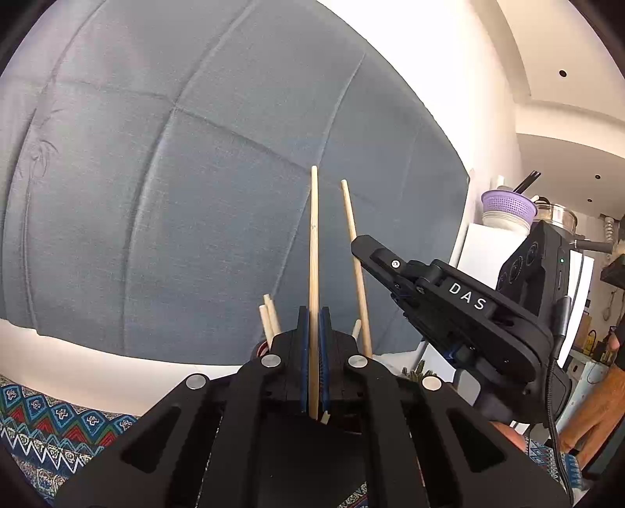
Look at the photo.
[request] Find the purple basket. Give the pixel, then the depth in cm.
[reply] [507, 204], 58.9 centimeters
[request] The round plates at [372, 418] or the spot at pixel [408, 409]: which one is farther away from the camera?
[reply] no round plates in this image
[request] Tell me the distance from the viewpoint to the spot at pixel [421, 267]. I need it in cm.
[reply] around 12.6 centimeters
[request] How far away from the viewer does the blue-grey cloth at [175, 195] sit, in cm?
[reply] around 22.6 centimeters
